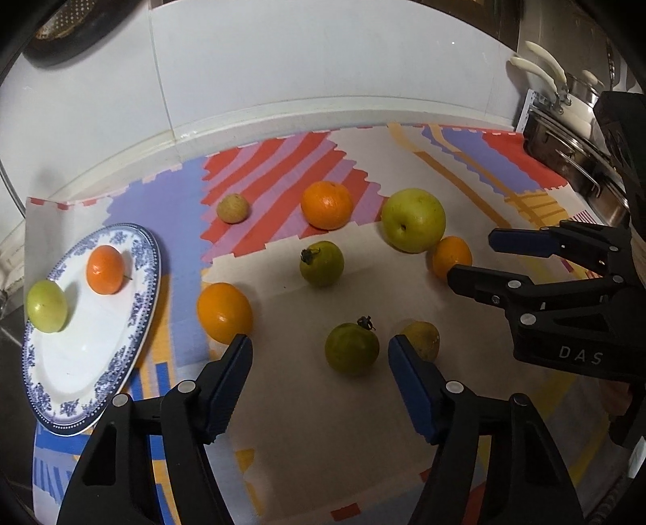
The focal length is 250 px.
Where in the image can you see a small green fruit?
(46, 305)

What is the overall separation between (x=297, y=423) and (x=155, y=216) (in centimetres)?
24.8

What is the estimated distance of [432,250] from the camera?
0.190 meters

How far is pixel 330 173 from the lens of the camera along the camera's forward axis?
0.855 feet

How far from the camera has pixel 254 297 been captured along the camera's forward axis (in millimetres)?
164

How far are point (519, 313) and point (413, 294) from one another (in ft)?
0.293

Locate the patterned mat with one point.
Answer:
(464, 161)

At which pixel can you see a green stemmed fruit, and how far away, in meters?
(352, 348), 0.120 meters

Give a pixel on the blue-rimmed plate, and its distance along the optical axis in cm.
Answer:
(139,318), 13.8 cm

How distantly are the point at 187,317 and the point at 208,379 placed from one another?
95 millimetres

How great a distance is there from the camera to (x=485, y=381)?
123mm

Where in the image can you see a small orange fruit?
(105, 269)

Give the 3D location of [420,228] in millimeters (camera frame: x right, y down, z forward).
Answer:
(69, -31, 159)

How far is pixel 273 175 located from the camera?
0.856 ft

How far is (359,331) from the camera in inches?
4.90

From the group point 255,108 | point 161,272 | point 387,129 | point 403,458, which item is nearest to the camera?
point 403,458

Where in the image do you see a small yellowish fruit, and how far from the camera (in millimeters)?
(422, 338), 120 millimeters

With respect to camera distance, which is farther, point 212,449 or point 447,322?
point 447,322

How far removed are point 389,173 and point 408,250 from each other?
0.437 ft

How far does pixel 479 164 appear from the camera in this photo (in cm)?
30.5

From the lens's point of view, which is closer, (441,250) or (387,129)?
(441,250)

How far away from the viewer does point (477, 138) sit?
36.5 centimetres

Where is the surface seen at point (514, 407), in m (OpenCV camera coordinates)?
(0.064, 0.044, 0.054)
